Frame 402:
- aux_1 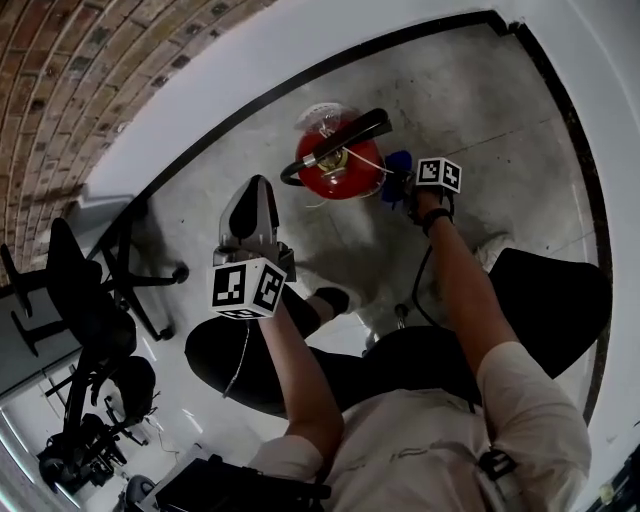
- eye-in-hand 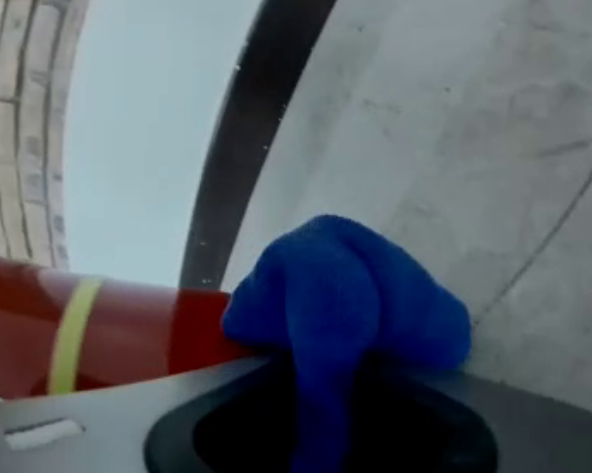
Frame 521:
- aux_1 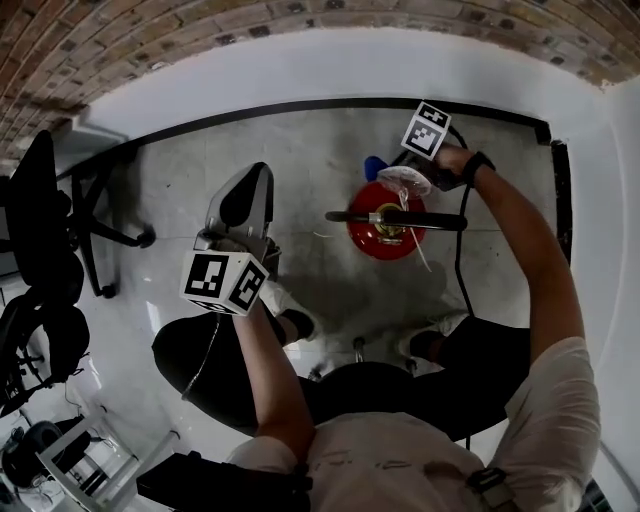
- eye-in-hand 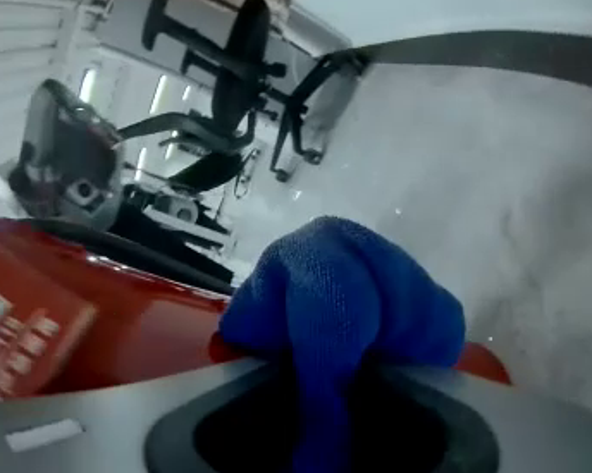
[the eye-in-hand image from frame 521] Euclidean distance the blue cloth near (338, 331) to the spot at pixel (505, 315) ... 8.6 inches
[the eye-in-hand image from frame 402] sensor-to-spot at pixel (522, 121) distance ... 3.1 inches
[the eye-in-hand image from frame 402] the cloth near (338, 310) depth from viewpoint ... 3.5 inches
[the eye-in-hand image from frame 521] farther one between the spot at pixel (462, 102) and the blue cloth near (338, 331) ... the spot at pixel (462, 102)
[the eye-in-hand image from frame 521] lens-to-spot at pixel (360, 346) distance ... 3.5 inches
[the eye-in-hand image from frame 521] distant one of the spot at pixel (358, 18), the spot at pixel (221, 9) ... the spot at pixel (221, 9)
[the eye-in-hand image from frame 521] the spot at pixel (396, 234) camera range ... 15.8 inches
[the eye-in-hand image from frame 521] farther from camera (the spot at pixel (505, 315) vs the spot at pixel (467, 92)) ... the spot at pixel (467, 92)
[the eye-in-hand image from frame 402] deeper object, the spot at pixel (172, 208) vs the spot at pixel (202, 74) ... the spot at pixel (172, 208)
